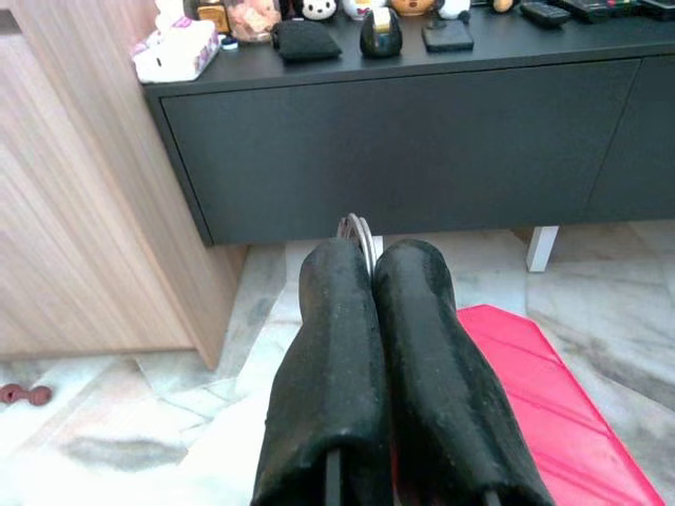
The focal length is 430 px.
From this vantage point, how far off is the surface at 77,28? 53.2 cm
hey which is further back, the surface at 119,420 or the keys at pixel 359,228 the surface at 119,420
Need the closer of the surface at 94,446 and the surface at 36,53 to the camera. the surface at 36,53
